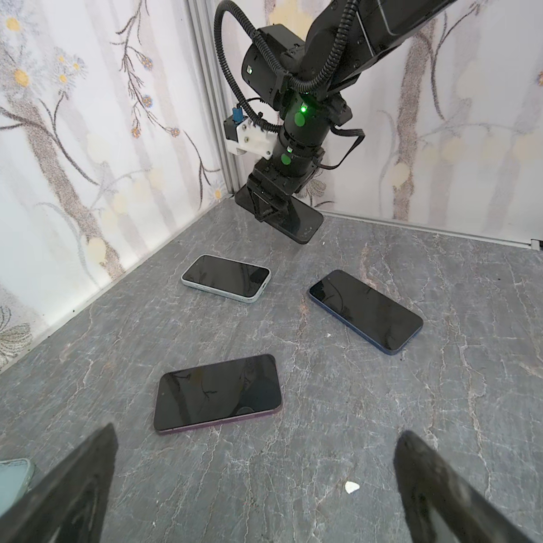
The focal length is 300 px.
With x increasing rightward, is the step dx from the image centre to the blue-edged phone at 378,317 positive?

yes

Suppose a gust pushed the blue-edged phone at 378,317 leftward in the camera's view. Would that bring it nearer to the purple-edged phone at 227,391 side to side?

yes

